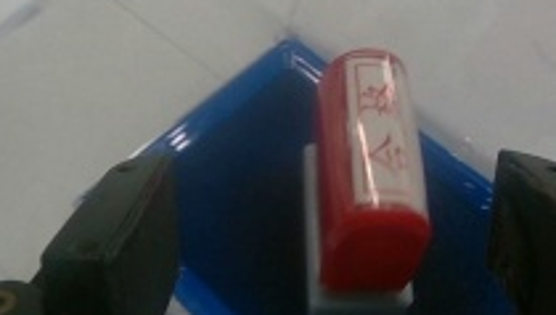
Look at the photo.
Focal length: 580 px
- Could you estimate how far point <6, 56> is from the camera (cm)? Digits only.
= 20.7
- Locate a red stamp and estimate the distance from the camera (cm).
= <369, 170>, 12.1cm
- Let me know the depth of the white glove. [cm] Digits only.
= not in view
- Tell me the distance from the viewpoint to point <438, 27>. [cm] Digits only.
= 21.2
